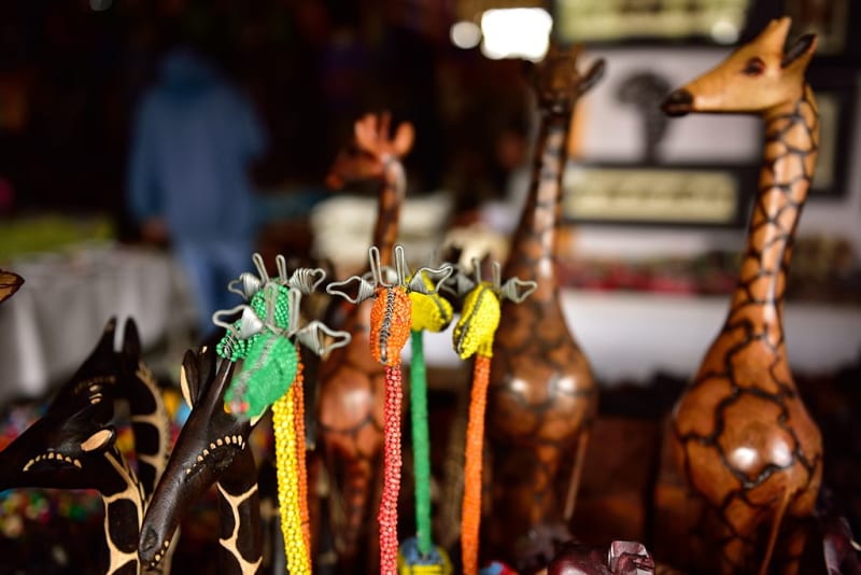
Who is nearer to the camera, pixel x=555, y=401 or the blurred person at pixel x=196, y=176?
pixel x=555, y=401

Which is at less depth: pixel x=760, y=66 or pixel x=196, y=80?
pixel x=760, y=66

What is the direct line distance between pixel x=689, y=20 and the blurred person at pixel x=196, y=176, in meters?
approx. 1.76 m

How far does the camera sit from pixel x=689, y=20, in meters?
approx. 2.72 m

